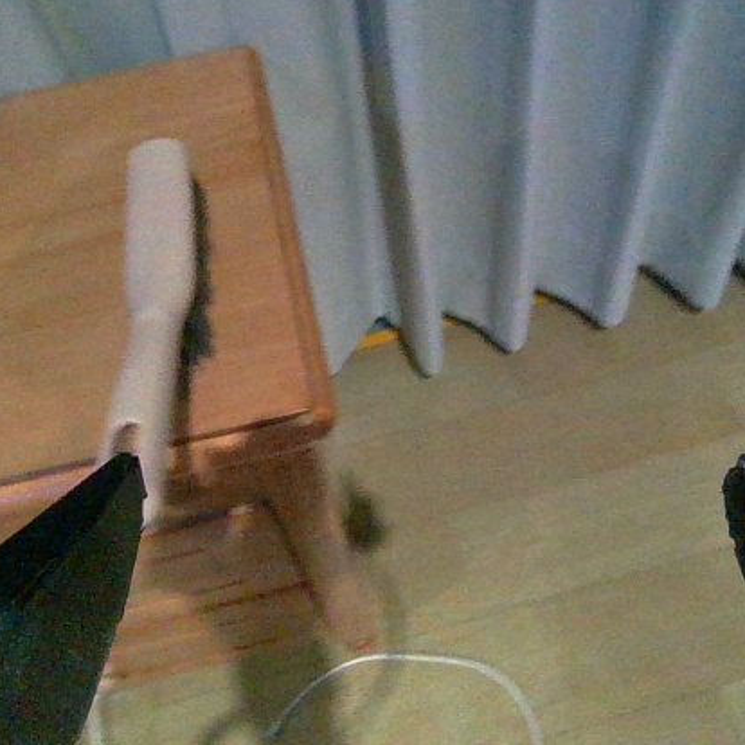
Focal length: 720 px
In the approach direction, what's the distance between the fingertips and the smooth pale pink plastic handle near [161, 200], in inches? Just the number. 12.6
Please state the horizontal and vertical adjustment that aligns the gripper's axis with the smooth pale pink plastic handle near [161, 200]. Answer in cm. 13.1 left, 7.8 down
